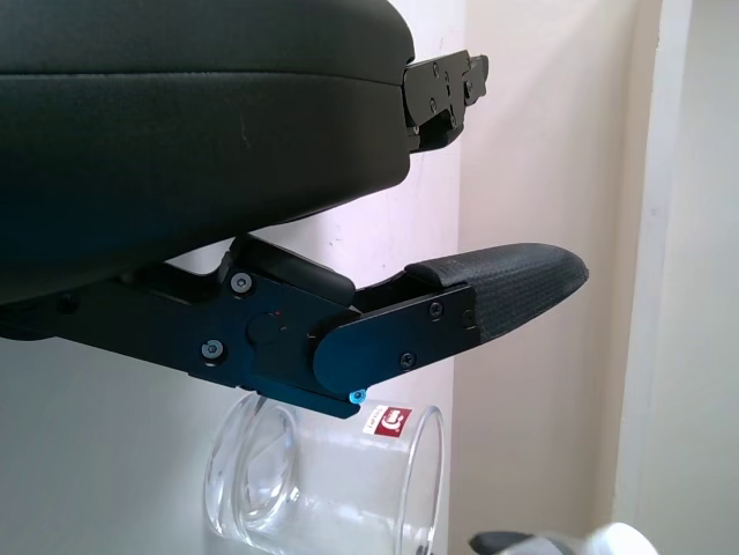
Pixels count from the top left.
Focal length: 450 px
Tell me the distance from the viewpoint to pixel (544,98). 322 millimeters
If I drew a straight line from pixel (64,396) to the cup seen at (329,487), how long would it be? 80 millimeters
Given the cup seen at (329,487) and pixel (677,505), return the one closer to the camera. the cup seen at (329,487)
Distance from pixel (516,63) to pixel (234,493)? 326 millimeters
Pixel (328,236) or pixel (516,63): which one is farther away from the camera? pixel (516,63)
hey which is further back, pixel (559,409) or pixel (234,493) pixel (559,409)
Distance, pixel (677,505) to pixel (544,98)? 322 millimeters
